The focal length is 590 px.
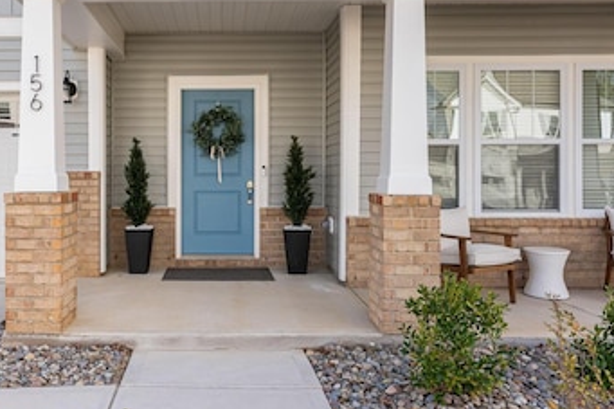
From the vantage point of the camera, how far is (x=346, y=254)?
610 centimetres

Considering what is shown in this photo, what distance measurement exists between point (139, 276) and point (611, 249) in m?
4.73

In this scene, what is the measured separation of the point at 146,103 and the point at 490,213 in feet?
12.9

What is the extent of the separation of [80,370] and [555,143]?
16.7ft

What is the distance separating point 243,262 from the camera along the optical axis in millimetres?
6918

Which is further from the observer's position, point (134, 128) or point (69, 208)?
point (134, 128)

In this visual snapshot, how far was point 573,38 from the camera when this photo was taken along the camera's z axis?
634cm

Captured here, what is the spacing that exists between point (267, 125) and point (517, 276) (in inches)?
121

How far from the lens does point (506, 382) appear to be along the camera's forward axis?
3.94 metres

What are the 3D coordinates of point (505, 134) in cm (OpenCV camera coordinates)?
(200, -74, 639)

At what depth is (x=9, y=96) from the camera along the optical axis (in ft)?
19.9

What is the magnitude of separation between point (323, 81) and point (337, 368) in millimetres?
3749

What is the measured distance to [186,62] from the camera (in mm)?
6667

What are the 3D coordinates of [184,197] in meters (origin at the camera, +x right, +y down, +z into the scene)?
(-1.45, -0.09, 6.83)

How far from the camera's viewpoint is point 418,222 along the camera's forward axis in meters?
4.48

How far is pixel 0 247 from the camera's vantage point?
6.20 meters

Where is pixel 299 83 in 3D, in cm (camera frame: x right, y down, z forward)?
(-10, -142, 688)

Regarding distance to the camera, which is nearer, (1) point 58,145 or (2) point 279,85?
(1) point 58,145

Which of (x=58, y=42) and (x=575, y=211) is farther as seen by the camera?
(x=575, y=211)

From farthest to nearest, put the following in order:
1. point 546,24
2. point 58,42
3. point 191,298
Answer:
point 546,24 > point 191,298 > point 58,42

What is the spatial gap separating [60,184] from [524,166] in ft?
15.2

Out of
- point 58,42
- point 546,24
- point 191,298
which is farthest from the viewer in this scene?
point 546,24

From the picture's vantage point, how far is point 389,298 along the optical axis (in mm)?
4503
